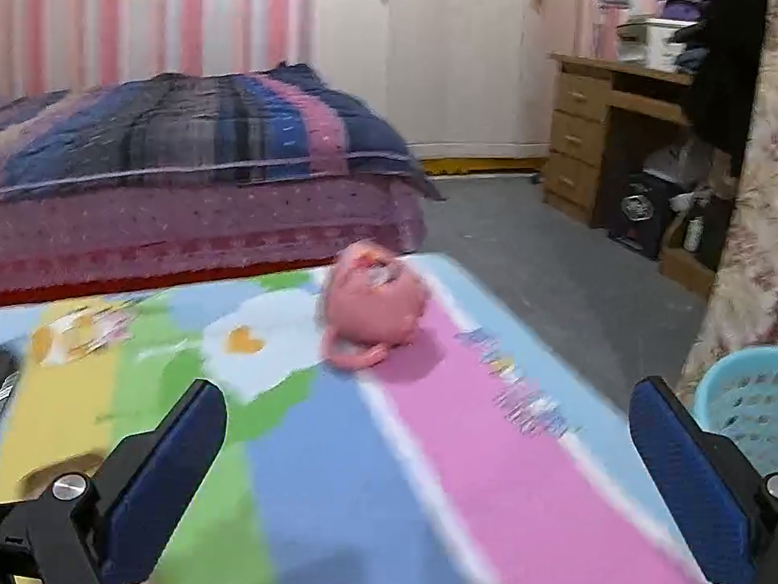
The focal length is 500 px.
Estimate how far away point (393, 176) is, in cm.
114.0
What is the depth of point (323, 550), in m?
0.228
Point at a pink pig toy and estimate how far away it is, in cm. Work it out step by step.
Position in the image: (373, 298)
Edge pixels: (344, 369), (392, 253)
Size in the image = sqrt((392 - 344)**2 + (369 - 253)**2) = 126 px
True size ~ 9.9 cm
Depth = focal length * true size / size in the image = 500 * 9.9 / 126 = 39.3 cm
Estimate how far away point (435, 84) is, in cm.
255.9
